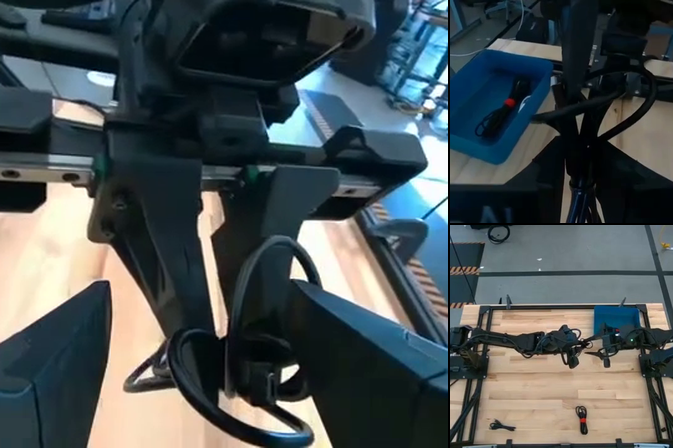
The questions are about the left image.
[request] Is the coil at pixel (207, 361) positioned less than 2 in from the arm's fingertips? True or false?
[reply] true
